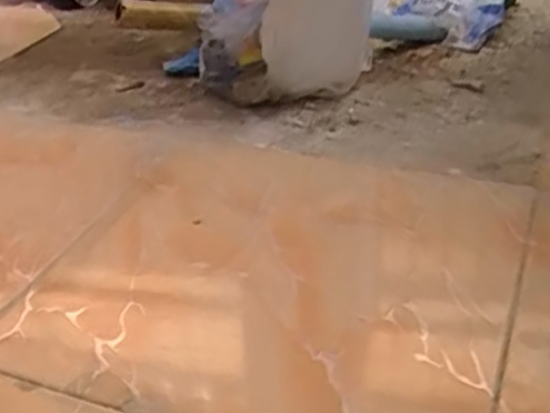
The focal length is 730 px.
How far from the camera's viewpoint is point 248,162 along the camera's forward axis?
84.4 centimetres

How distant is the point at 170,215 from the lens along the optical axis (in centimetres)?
72.6

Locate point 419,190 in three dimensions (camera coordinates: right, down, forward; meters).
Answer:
(0.152, -0.017, 0.782)

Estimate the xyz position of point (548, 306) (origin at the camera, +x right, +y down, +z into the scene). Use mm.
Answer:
(223, 83, 607)

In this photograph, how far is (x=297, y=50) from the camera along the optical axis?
927mm

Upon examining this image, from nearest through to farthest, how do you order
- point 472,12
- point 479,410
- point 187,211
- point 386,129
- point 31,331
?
point 479,410
point 31,331
point 187,211
point 386,129
point 472,12

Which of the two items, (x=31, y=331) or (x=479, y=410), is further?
(x=31, y=331)

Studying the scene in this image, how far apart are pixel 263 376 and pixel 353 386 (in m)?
0.069

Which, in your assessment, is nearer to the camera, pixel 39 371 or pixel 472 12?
pixel 39 371

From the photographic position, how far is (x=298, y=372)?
0.543 m

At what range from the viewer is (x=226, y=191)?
0.774 m

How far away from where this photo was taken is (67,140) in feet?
2.975

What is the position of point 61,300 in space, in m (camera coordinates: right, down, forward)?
(-0.190, 0.083, 0.635)

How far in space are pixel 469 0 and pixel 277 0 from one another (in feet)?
1.378

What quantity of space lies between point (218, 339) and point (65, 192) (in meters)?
0.304

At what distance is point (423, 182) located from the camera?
790 mm

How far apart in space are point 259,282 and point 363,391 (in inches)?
5.61

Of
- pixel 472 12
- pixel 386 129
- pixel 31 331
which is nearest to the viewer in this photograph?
pixel 31 331

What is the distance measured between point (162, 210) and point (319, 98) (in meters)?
0.319

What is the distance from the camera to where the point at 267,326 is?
1.933 ft

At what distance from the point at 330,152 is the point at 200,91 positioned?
22.2cm

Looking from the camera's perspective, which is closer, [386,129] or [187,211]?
[187,211]

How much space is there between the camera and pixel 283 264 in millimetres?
659
